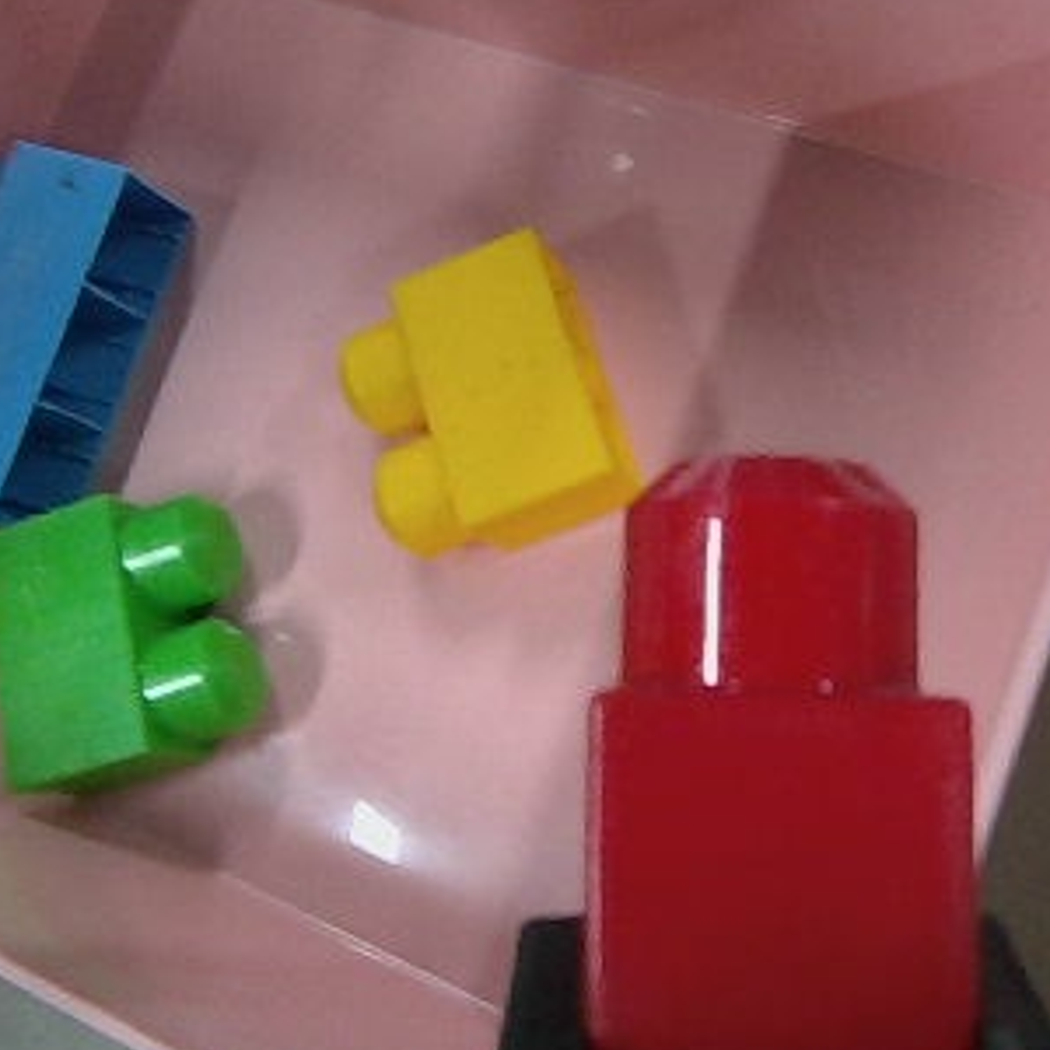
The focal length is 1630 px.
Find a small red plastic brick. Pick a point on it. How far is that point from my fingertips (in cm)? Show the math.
Where the fingertips would meet: at (760, 1016), depth ≈ 16.0 cm
Small red plastic brick: at (778, 771), depth ≈ 13.2 cm
Ahead = object depth - fingertip depth = 13.2 - 16.0 = -2.8 cm
Right of the fingertips ≈ -0.1 cm
Down from the fingertips ≈ -3.0 cm
Distance = √(ahead² + right² + down²) = √((-2.8)² + (-0.1)² + (-3.0)²) = 4.1 cm
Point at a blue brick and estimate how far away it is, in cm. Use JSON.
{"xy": [29, 341], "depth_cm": 40.6}
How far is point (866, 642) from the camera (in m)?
0.140
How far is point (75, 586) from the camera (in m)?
0.386
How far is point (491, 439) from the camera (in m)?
0.365
